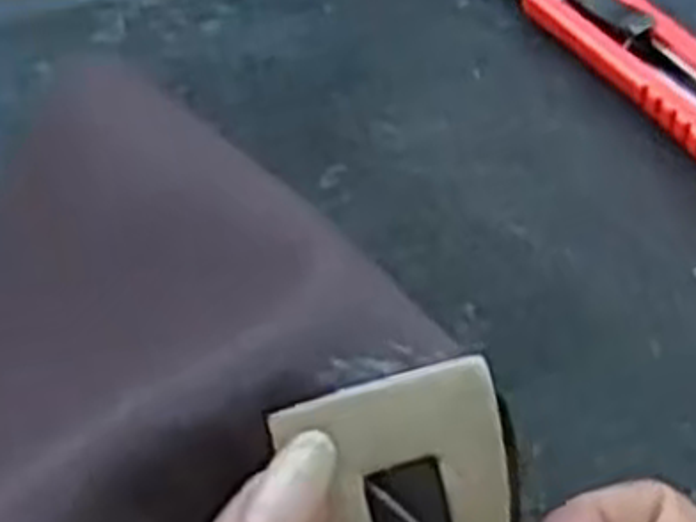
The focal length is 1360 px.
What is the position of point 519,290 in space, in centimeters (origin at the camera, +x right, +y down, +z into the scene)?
(4.9, 0.8, 38.5)

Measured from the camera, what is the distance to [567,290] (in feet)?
1.269

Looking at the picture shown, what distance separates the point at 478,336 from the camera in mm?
377

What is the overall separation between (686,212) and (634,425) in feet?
0.246

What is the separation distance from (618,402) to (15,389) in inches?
6.33

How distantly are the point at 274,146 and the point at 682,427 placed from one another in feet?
0.486

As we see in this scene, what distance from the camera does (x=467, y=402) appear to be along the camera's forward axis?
241 mm

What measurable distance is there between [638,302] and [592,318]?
0.049 ft

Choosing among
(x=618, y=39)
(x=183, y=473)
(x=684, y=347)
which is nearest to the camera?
(x=183, y=473)

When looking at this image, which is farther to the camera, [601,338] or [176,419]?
[601,338]

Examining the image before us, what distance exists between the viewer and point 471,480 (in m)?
0.241

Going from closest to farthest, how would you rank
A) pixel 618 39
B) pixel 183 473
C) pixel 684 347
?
pixel 183 473
pixel 684 347
pixel 618 39

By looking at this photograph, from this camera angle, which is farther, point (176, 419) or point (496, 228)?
point (496, 228)

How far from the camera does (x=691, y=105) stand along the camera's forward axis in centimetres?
40.5

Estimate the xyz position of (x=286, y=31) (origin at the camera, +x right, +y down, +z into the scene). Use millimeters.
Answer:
(-20, -75, 445)

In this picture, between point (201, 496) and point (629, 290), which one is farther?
point (629, 290)

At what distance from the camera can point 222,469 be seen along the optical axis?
8.79 inches

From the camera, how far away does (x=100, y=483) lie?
21.5 centimetres

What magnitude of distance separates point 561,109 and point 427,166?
48 millimetres

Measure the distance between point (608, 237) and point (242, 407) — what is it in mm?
199

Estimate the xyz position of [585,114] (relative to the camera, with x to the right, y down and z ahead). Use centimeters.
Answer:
(7.4, -4.6, 42.1)

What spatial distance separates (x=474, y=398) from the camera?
0.241m

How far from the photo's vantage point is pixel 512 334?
37.7 centimetres
